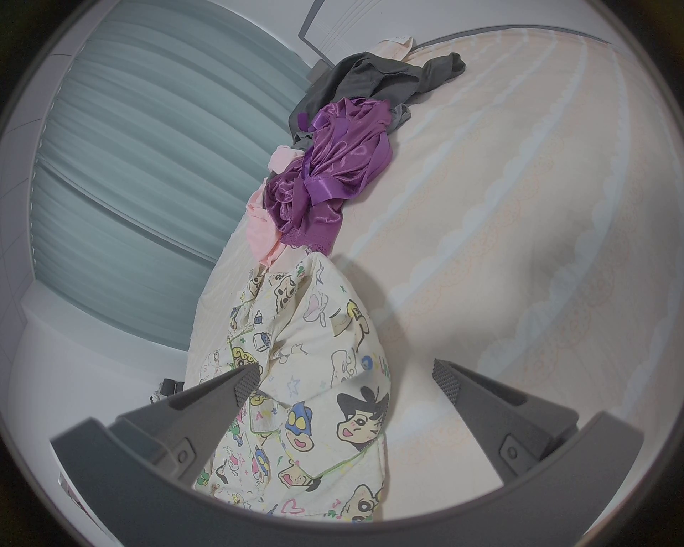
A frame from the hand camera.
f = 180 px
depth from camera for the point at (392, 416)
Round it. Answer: 10 centimetres.
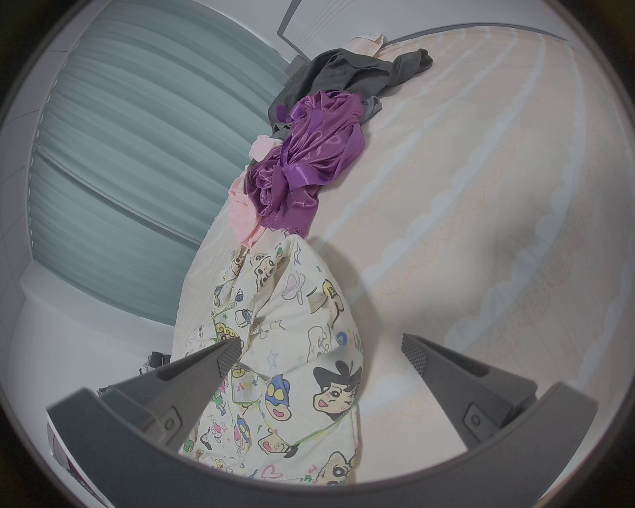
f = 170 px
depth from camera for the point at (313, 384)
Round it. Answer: 10 centimetres.
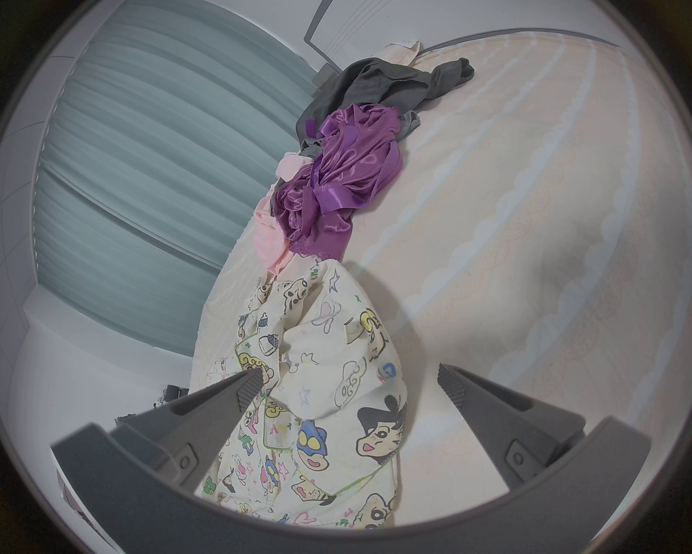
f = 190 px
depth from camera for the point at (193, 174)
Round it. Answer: 100 centimetres.
